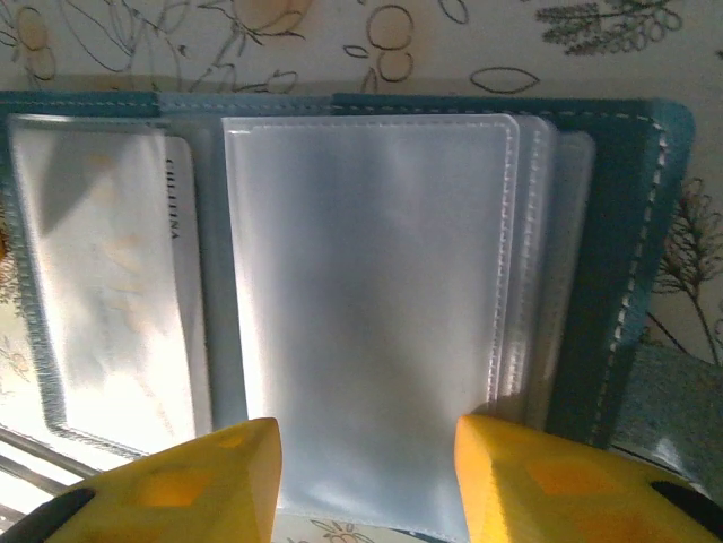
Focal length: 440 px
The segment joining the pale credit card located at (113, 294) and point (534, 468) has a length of 0.11 m.
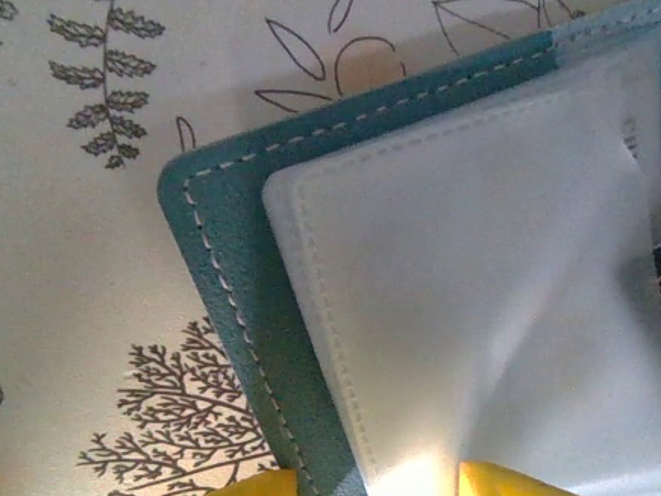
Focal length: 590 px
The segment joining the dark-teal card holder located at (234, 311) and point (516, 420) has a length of 0.05 m.
